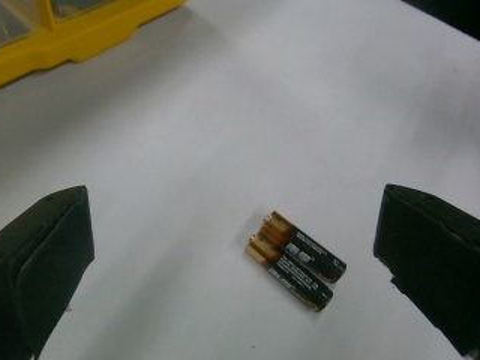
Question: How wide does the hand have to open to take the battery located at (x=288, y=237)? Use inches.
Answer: 0.6 inches

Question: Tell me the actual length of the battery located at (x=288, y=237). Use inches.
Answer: 1.9 inches

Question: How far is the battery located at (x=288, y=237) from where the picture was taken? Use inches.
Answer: 7.1 inches

